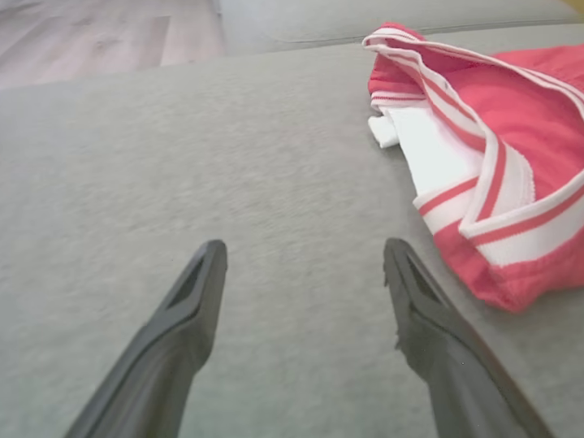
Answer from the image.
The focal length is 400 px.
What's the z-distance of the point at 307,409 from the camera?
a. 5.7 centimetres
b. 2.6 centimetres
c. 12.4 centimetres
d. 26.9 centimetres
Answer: c
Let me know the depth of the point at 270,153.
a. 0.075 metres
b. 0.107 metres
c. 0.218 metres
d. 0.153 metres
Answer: c
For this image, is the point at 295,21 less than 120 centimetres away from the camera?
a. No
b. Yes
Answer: b
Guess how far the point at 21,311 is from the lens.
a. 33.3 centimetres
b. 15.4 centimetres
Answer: b
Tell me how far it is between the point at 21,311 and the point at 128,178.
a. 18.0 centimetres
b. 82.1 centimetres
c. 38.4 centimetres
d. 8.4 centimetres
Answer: d
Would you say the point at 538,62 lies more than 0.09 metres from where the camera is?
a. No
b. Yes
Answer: b
